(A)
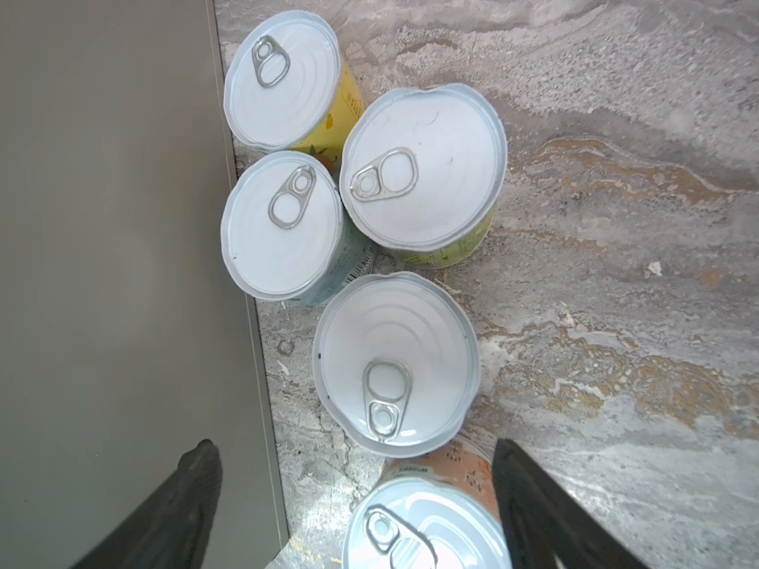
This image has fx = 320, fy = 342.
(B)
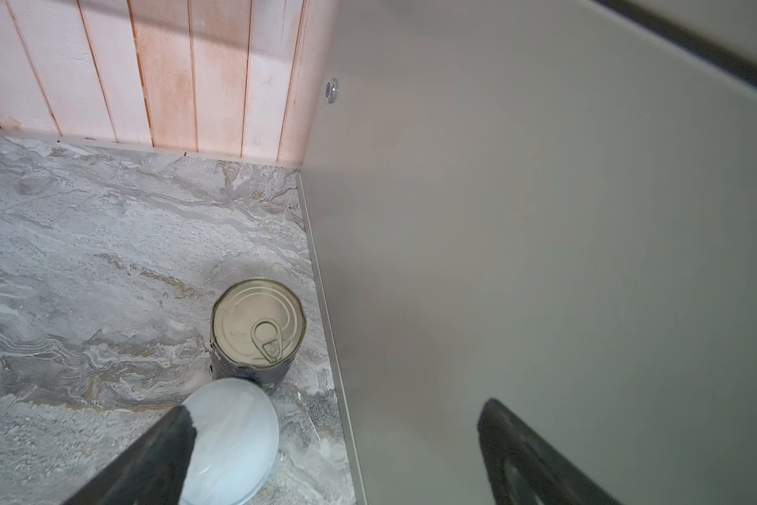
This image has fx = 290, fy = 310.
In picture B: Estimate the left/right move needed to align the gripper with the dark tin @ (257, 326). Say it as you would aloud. Two inches left.
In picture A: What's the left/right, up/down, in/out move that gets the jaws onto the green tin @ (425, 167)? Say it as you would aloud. One inch right, three inches up, four inches forward.
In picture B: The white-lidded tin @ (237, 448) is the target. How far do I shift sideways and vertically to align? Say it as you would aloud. Three inches left, four inches down.
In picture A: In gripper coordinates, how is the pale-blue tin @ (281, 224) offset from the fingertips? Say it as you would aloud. One inch left, one inch up, four inches forward.
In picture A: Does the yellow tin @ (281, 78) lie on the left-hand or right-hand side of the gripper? Left.
